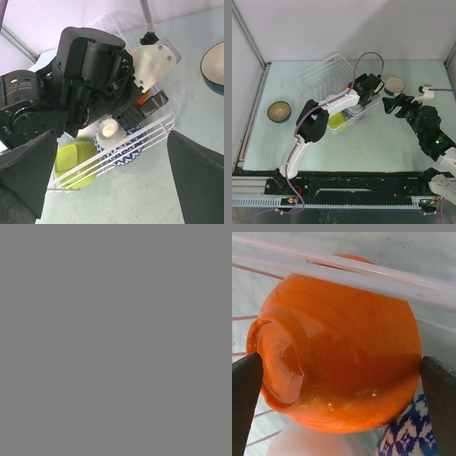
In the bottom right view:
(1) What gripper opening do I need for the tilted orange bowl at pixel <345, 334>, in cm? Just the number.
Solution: 9.6
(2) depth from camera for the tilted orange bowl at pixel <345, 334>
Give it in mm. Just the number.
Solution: 128
